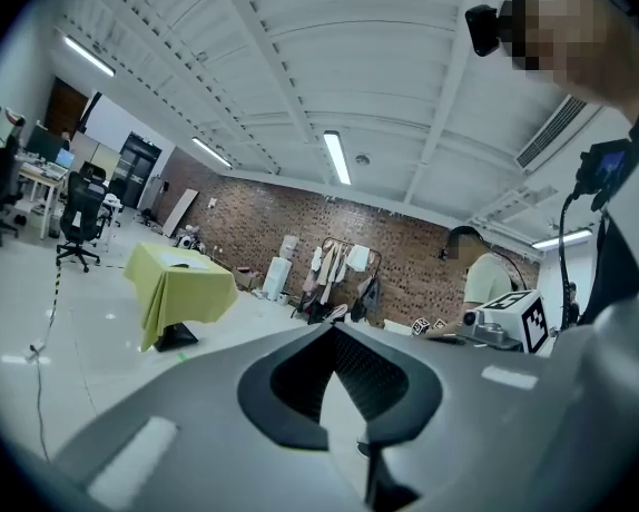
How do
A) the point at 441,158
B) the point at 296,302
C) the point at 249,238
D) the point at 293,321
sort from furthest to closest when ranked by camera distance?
the point at 249,238
the point at 296,302
the point at 293,321
the point at 441,158

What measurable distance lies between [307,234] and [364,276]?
1444 millimetres

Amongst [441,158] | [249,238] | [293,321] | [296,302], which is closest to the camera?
[441,158]

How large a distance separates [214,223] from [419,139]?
5.04 metres

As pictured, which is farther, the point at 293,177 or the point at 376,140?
the point at 293,177

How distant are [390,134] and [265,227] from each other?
10.292 feet

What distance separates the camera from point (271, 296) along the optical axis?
3237 mm

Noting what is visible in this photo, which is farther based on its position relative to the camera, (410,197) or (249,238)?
(249,238)

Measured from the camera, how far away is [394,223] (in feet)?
9.93

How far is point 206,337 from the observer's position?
1464 mm

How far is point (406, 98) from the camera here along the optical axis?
3.799 feet

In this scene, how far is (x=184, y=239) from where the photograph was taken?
380.6 centimetres

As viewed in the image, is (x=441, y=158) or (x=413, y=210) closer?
(x=441, y=158)

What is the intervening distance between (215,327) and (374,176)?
11.226 ft

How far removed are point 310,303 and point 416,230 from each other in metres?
2.38

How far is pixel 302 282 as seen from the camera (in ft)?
11.25

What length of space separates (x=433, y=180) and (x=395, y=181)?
2.336ft

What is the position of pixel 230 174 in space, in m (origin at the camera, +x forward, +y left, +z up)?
(4.435, 2.692, 2.417)

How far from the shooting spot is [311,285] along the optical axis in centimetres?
287.4

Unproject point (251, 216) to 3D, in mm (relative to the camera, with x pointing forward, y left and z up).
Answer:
(3984, 1712, 968)

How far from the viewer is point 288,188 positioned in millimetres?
3790

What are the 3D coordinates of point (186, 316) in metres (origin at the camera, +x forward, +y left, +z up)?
(1.052, 0.982, -0.461)

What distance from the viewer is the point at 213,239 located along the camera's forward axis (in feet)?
13.92
